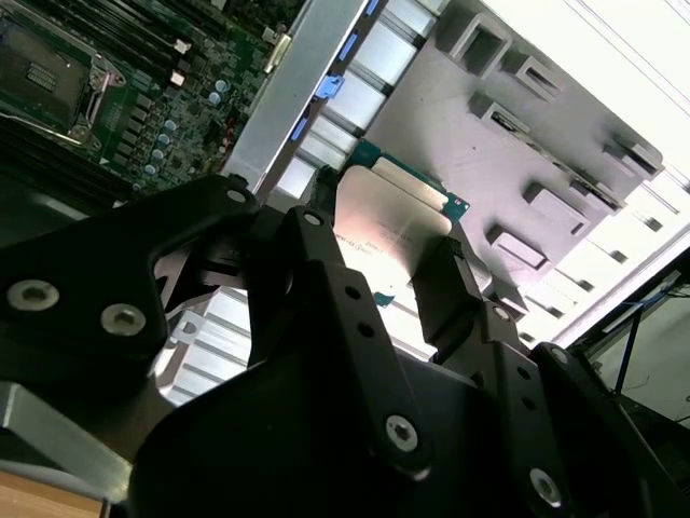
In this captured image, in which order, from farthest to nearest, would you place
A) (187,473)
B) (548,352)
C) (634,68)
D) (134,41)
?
(634,68)
(134,41)
(548,352)
(187,473)

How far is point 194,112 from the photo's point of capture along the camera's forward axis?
0.313 m

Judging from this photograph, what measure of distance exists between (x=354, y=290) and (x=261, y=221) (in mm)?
37

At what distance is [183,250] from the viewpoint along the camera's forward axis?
3.65 inches

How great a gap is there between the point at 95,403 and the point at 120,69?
0.305 m

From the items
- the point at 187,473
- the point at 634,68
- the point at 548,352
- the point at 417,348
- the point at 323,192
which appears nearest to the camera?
the point at 187,473

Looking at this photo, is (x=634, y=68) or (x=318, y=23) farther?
(x=634, y=68)

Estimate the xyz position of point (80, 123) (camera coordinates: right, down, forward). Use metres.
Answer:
(-0.197, -0.100, 0.316)

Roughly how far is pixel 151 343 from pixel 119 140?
1.022ft

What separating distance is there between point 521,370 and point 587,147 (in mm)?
309

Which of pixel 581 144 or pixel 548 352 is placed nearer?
pixel 548 352

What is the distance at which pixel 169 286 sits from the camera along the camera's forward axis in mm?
95

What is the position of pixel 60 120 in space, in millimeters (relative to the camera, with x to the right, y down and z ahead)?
(-211, -102, 314)

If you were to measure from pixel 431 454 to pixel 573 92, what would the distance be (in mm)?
336

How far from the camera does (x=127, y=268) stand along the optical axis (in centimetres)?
7.6

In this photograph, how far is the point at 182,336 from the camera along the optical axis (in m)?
0.247

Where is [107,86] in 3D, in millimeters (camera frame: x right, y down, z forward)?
(-169, -122, 302)

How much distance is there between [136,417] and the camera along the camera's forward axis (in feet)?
0.209

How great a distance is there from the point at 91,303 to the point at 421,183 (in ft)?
0.381

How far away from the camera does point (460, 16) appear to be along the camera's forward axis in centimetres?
28.2

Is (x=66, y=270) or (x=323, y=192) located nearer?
(x=66, y=270)

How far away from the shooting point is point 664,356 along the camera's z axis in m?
1.329

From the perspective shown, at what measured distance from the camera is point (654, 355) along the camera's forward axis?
1.327 meters
